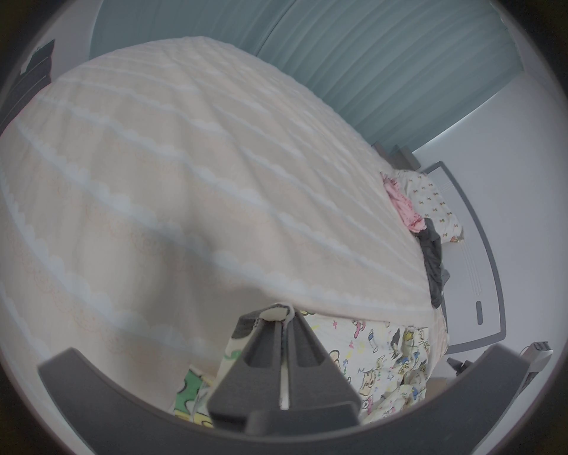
the surface at (400, 262) depth (from camera): 15 inches
the surface at (209, 312) camera range: 4 inches
depth at the surface at (148, 207): 4 inches
nearest pick (the surface at (385, 146), the surface at (170, 132)): The surface at (170, 132)
dist the surface at (400, 262) to the surface at (273, 158): 18 inches
